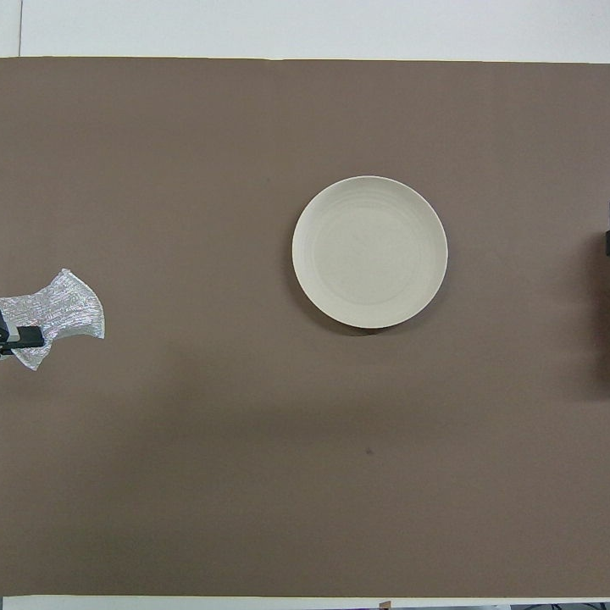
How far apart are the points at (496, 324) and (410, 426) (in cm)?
19.4
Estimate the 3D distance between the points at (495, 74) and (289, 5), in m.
0.33
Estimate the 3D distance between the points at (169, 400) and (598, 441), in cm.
61.5
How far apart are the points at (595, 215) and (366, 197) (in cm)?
34.2
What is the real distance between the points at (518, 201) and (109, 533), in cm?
75.9
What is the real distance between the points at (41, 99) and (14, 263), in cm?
25.3
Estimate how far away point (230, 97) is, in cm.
89.1
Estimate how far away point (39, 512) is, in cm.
81.8
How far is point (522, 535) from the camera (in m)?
0.82
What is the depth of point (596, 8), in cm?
91.3
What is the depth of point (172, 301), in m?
0.86
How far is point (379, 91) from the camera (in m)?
0.89
